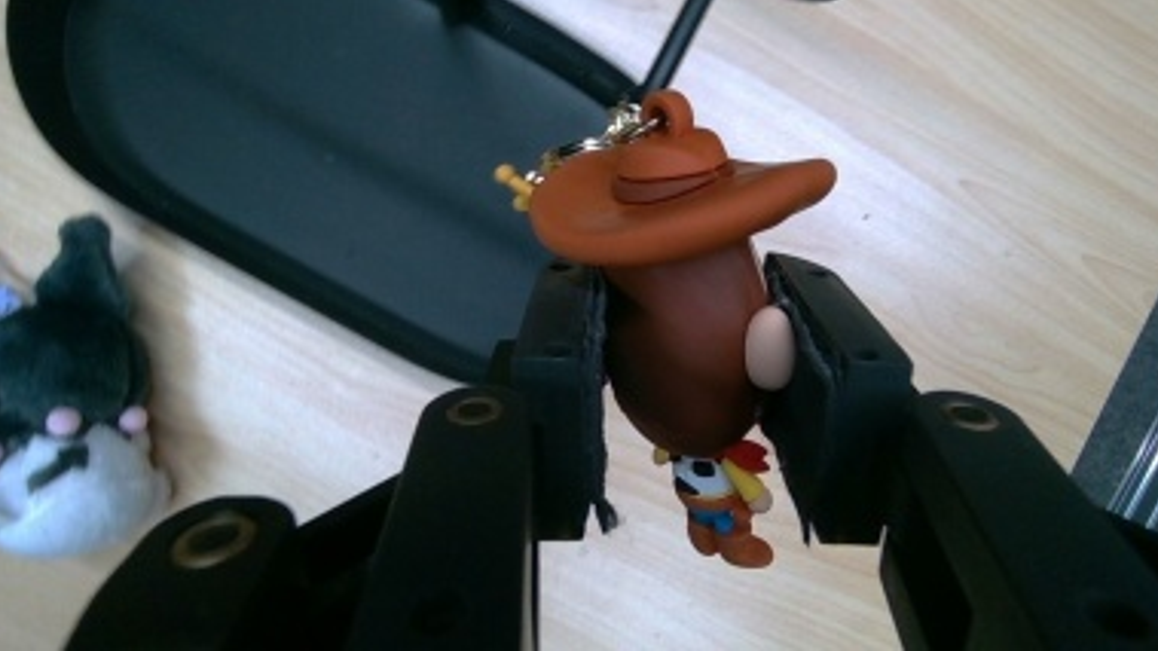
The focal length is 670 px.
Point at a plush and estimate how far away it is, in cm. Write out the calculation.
Pixel: (74, 475)
Endpoints: (76, 218), (76, 551)
Apparent span = 551 - 218 = 333 px
Actual span ≈ 13.0 cm
Distance = focal length × actual span / apparent span = 670 × 13.0 / 333 = 26.2 cm
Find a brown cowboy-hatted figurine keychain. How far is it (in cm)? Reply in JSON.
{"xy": [649, 209], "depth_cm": 8.7}
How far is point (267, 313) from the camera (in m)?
0.301
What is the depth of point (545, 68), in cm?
30.8
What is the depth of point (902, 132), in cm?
32.5
